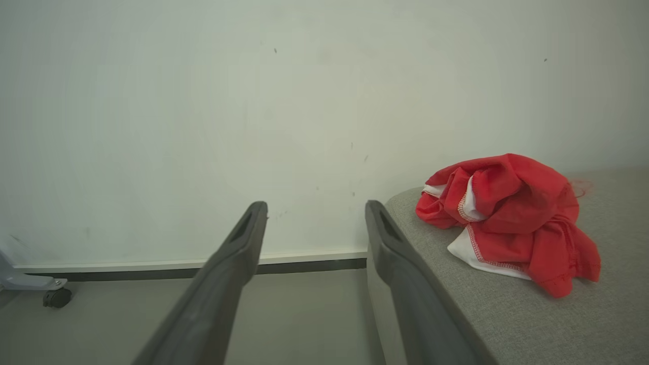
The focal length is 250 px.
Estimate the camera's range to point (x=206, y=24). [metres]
around 0.460 meters
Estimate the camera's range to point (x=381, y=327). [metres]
around 0.416 meters
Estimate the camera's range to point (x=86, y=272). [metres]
around 0.723 meters
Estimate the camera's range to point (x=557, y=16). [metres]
around 0.450 meters
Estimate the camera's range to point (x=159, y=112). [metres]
around 0.535 meters
